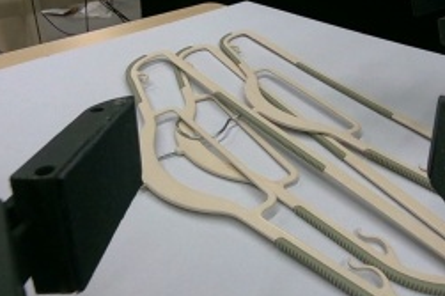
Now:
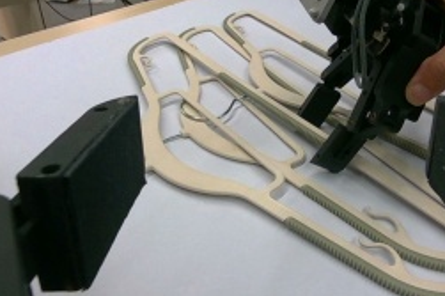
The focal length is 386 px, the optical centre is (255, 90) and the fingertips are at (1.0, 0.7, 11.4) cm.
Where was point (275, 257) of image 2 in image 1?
[265, 278]
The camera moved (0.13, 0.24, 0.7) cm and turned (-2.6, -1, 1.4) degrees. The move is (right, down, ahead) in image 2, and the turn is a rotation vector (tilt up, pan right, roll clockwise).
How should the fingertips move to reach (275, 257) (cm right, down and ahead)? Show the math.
In image 1: (265, 278)
Lens distortion: small
With the camera's turn undone = (265, 278) rotated by (2.6, 1, -1.4) degrees = (276, 257)
Disparity in x = 276 - 275 = 1 px, too small to triangulate
Depth ≈ 22.7 cm
Right of the camera = (x - centre x) · depth / focal length = (275 - 255) · 22.7 / 386 = 1.2 cm
Down from the camera = (y - centre y) · depth / focal length = (257 - 90) · 22.7 / 386 = 9.8 cm
From the fingertips = (right, down, depth) - fingertips = (1.2, 9.8, 22.7) - (1.0, 0.7, 11.4) = (0.2, 9.1, 11.3) cm
Between the fingers? no
